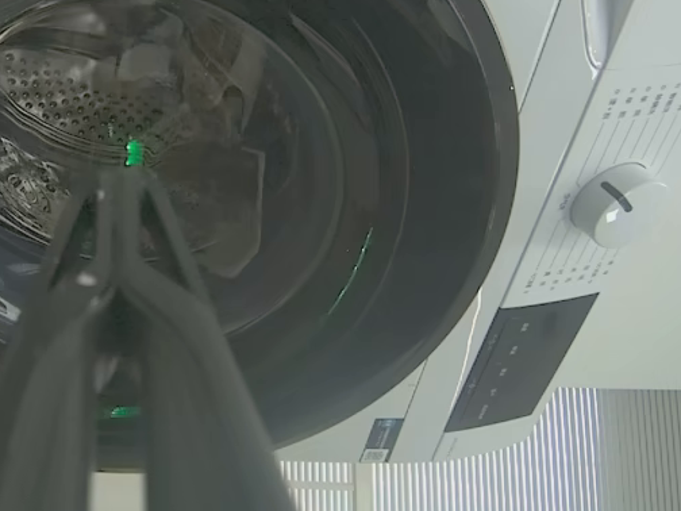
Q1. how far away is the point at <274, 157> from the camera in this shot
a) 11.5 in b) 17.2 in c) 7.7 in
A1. b

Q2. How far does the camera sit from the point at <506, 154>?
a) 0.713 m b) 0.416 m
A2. b

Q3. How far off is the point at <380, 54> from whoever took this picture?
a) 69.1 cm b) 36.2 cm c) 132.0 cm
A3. b

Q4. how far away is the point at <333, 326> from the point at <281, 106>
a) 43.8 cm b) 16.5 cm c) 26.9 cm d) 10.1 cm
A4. b

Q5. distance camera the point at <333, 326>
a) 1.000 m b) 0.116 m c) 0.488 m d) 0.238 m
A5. c

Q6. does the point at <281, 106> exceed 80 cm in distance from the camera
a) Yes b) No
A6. b

